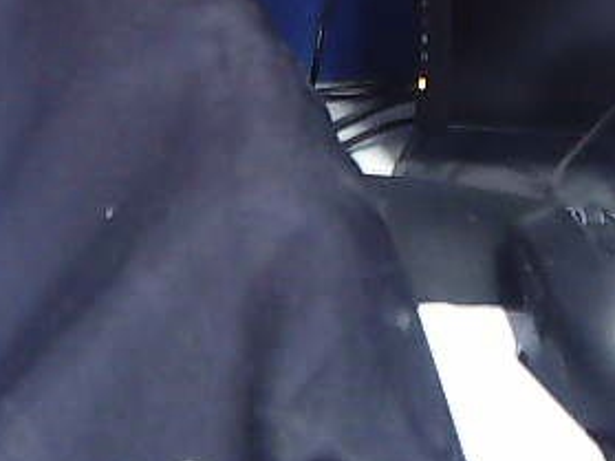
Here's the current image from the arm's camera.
- proximity winner the surface at (208, 25) vs the surface at (212, 329): the surface at (212, 329)
- camera depth of the surface at (12, 369): 8 inches
- the surface at (303, 133) depth value: 10 inches
